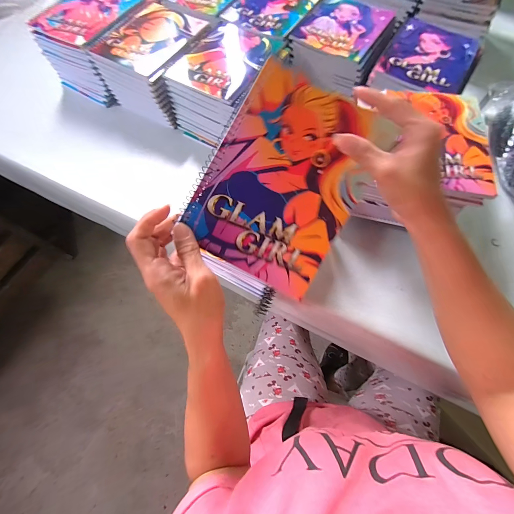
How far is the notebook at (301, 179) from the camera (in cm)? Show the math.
Edge pixels: (321, 88), (221, 269)
Real span ≈ 20.6 cm
Span in pixels = √((321 − 221)² + (269 − 88)²) = 207 px
Focal length ≈ 260 px
Distance = focal length × real span ÷ span in pixels = 260 × 20.6 ÷ 207 = 25.9 cm
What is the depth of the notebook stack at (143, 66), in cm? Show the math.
Edge pixels: (172, 8), (128, 110)
Real span ≈ 23.9 cm
Span in pixels = √((172 − 128)² + (110 − 8)²) = 111 px
Distance = focal length × real span ÷ span in pixels = 260 × 23.9 ÷ 111 = 56.0 cm
